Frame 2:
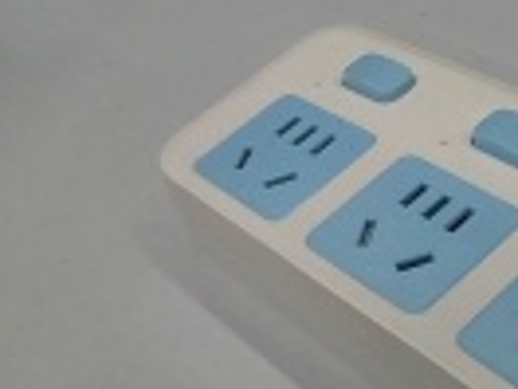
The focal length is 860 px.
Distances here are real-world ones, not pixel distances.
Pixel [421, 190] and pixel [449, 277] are 26 millimetres apart.
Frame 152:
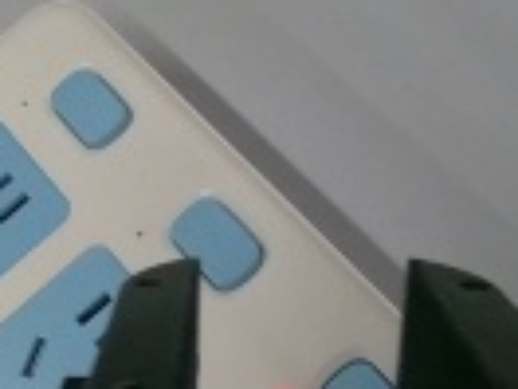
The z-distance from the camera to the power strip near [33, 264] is 165 millimetres.
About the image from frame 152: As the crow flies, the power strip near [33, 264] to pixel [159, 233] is 26 millimetres.
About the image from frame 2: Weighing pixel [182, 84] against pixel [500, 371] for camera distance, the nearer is pixel [500, 371].
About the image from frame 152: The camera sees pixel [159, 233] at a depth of 162 millimetres.
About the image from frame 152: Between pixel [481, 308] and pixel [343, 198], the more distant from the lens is pixel [343, 198].
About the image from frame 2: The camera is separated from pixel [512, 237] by 174 millimetres.
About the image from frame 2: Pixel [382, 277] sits 175 millimetres from the camera.
